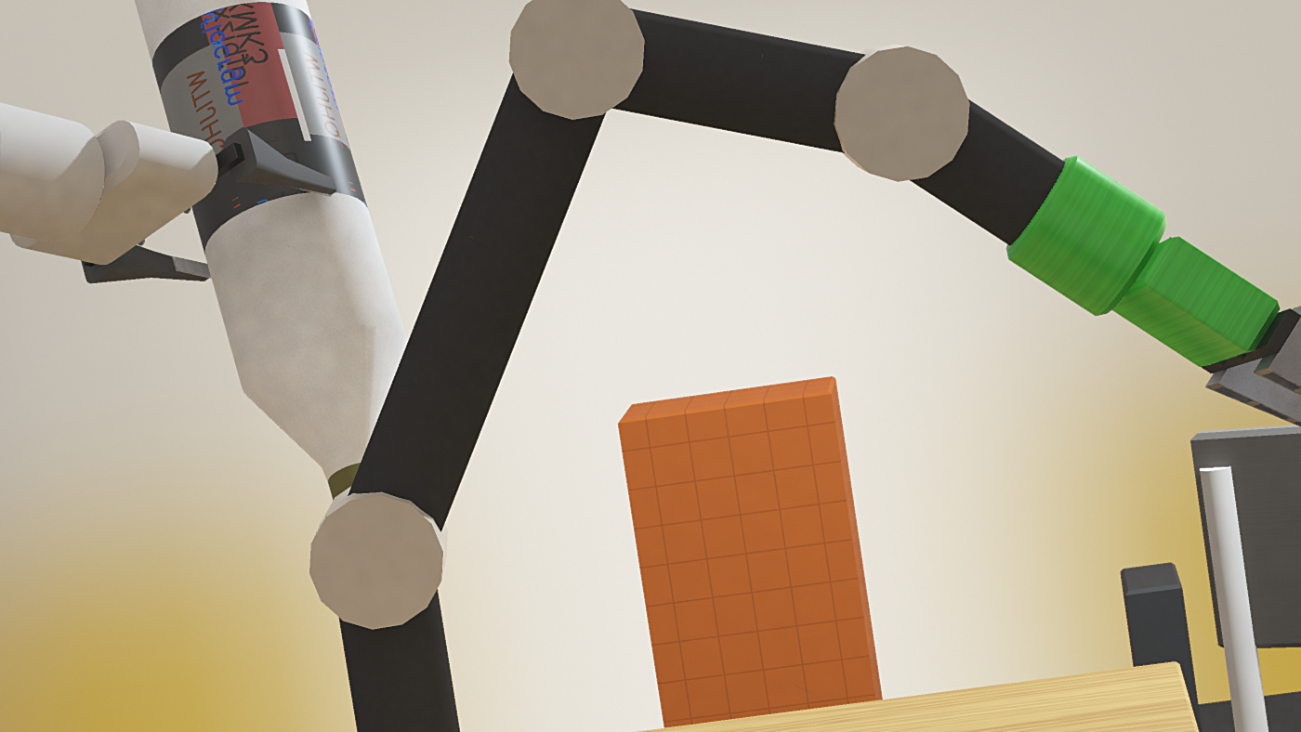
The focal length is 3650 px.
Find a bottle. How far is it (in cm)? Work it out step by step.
Pixel: (282, 238)
Endpoints: (206, 258), (368, 212)
Apparent size = √((368 - 206)² + (258 - 212)²) = 168 px
Actual size ≈ 8.6 cm
Depth = focal length × actual size / apparent size = 3650 × 8.6 / 168 = 186.8 cm
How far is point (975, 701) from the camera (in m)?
1.82
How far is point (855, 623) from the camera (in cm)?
463.4
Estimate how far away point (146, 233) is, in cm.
181.9
